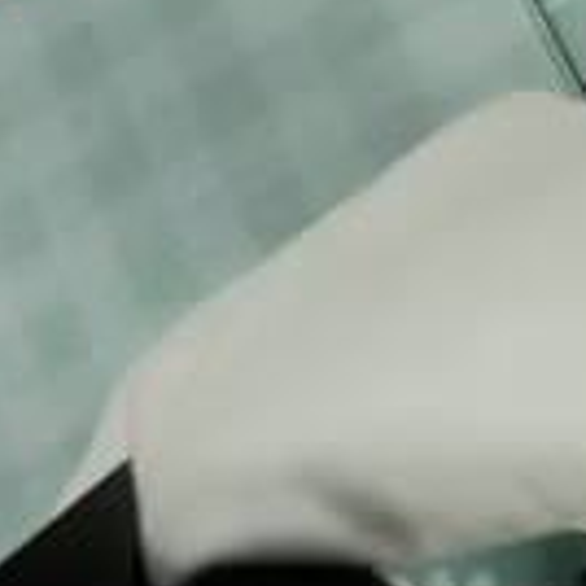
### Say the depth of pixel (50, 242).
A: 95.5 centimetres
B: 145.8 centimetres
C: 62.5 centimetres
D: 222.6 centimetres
C

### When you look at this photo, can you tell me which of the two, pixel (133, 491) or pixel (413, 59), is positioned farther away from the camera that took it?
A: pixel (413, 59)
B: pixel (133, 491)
A

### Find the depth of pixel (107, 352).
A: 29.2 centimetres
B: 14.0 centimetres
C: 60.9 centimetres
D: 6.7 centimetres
C

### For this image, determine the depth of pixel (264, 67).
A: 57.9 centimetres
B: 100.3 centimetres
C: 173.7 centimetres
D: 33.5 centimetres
A

